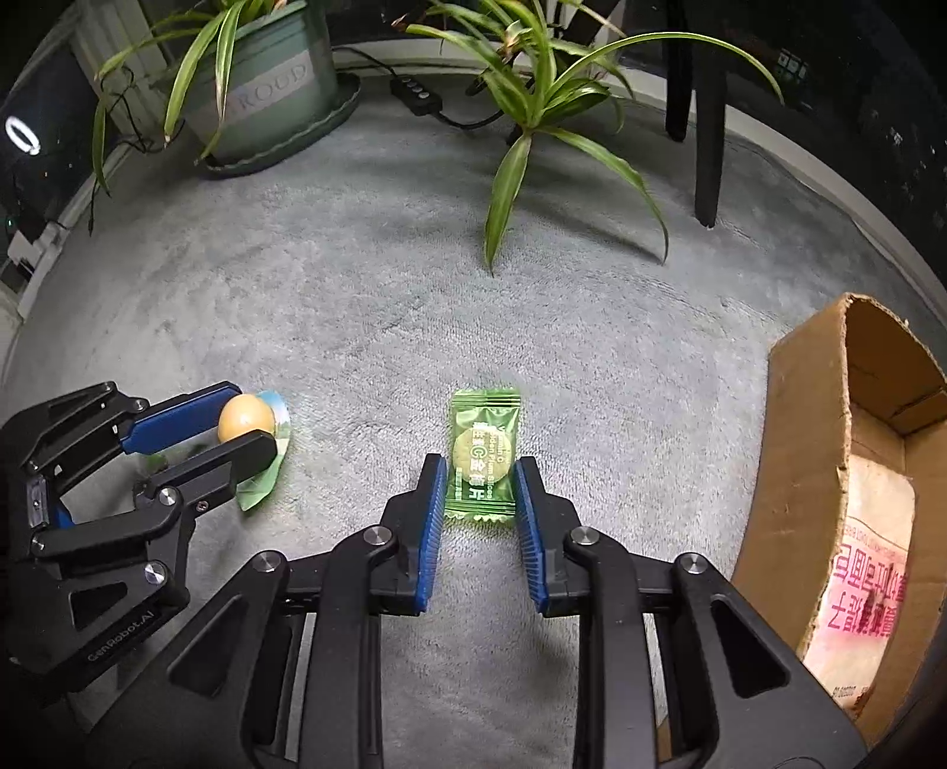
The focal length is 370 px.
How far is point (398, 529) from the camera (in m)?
0.083
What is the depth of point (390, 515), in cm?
8.9
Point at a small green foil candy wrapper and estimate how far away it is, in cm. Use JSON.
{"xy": [485, 417], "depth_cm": 13.0}
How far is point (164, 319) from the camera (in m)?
0.167
